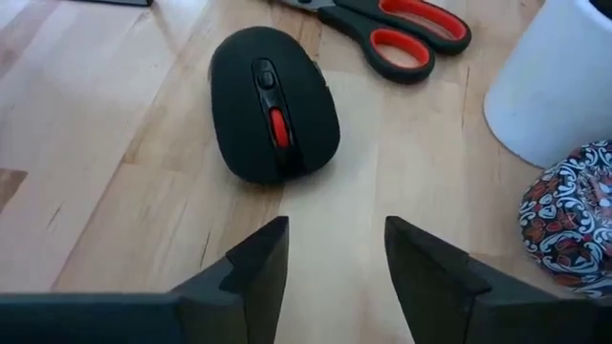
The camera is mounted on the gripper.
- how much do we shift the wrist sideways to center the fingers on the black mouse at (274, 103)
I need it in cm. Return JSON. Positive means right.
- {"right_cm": -2.6}
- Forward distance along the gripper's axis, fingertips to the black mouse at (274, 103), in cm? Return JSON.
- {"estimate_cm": 5.2}
